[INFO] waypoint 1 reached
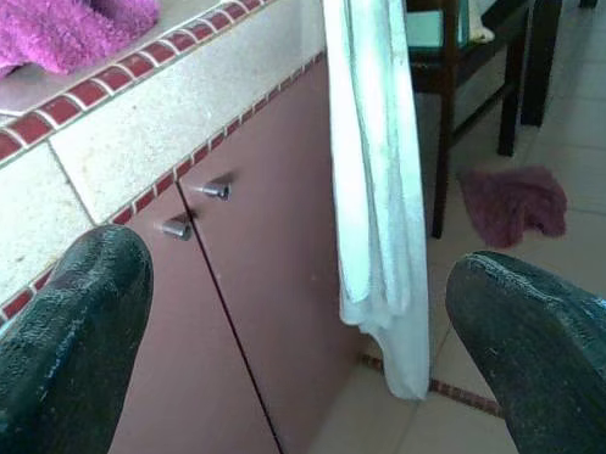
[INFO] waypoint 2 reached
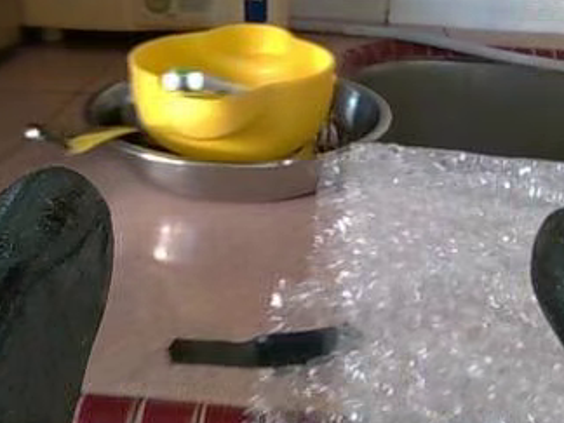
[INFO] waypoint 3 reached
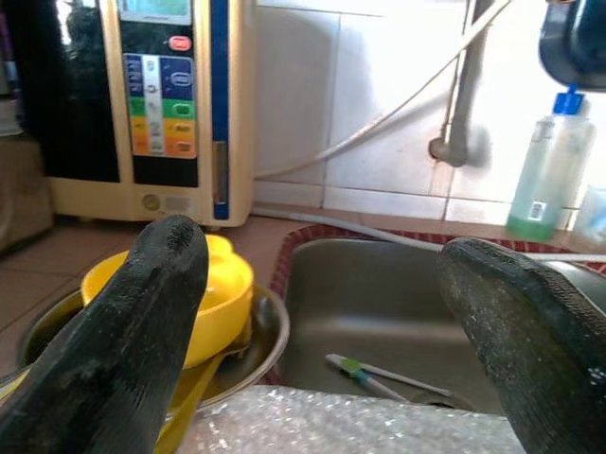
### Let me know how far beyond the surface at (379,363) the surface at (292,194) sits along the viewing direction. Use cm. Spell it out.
Eight centimetres.

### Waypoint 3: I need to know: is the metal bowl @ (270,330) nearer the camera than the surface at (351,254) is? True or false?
True.

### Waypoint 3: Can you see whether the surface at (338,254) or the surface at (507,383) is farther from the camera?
The surface at (338,254).

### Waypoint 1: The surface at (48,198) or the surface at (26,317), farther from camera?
The surface at (48,198).

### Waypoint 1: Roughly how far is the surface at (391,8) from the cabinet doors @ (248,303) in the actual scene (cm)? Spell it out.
Thirty-five centimetres.

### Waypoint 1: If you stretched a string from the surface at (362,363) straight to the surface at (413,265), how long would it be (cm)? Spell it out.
Forty-one centimetres.

